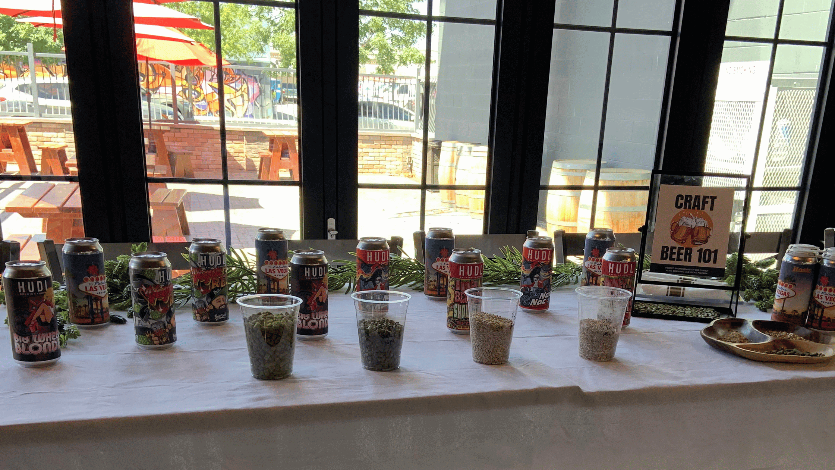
Query: 40 centimeters wide hole, the black metal sign stand pass or not
Result: yes
Query: I'd like the distance from the camera to the beer can at column 152, row 300. [centimeters]
Result: 110.4
Query: How far away from the viewer does the plastic cup of green hop pellet at column 270, row 333 sit in centimeters?
Result: 103.5
